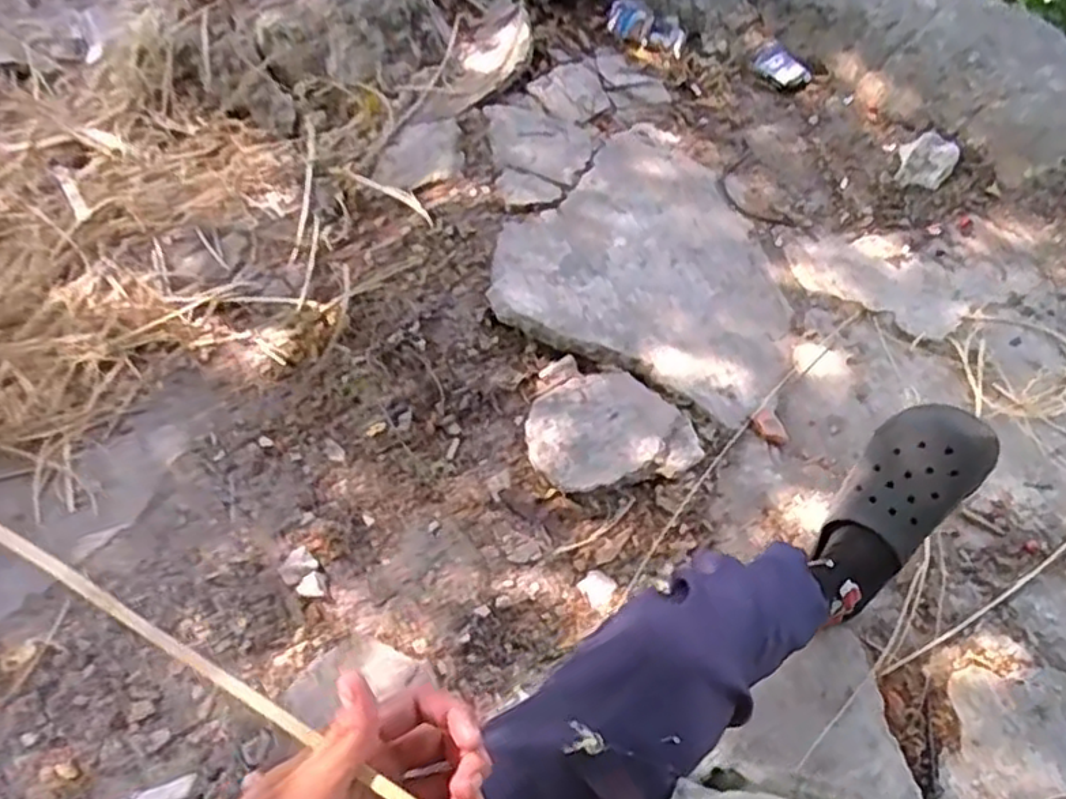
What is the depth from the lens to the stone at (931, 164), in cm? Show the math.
Edge pixels: (898, 155), (960, 155)
Physical size across the view: about 10.7 cm
Size in pixels = 960 - 898 = 62 px
Focal length: about 830 px
Depth = focal length * physical size / size in pixels = 830 * 10.7 / 62 = 143.2 cm
